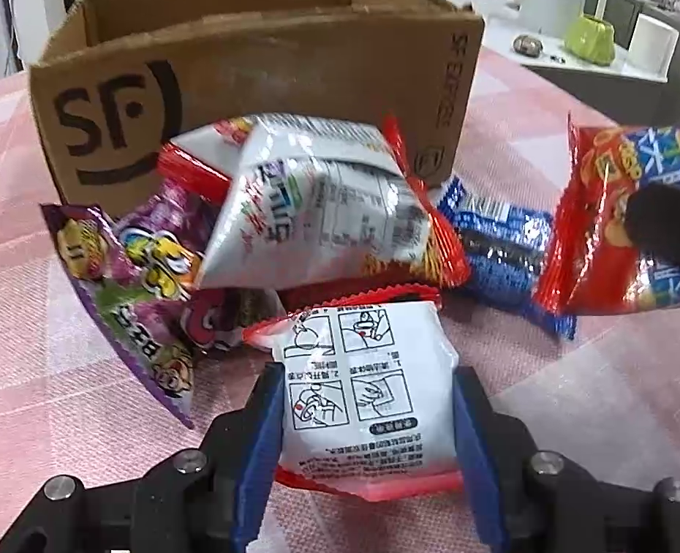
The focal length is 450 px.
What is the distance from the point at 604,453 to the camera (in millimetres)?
156

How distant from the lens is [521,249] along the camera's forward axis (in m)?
0.19

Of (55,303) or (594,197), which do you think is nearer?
(594,197)

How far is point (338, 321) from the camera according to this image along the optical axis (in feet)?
0.41

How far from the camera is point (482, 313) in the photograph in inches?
8.17

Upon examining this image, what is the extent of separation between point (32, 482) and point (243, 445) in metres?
0.13

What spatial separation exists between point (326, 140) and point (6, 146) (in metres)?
0.35

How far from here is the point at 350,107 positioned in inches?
8.03

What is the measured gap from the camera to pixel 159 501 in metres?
0.07

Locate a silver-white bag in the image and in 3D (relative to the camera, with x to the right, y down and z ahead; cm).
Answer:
(309,204), at (-0.9, -2.2, 13.7)

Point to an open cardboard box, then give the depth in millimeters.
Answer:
(265,50), 171 millimeters

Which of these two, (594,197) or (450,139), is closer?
(594,197)

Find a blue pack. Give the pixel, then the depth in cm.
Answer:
(499,248), 19.1 cm

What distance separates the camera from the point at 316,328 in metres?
0.12

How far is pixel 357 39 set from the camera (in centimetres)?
17.9

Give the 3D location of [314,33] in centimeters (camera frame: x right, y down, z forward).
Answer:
(-1.2, -10.3, 17.2)

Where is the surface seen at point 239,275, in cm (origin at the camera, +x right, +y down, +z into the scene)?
(-3.2, 0.0, 14.2)

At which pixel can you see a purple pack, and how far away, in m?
[134, 299], 0.150 m

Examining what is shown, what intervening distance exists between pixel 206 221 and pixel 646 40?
1.21m

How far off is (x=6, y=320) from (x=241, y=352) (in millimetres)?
140

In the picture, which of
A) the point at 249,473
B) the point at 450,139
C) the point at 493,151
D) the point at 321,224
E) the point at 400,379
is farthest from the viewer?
the point at 493,151
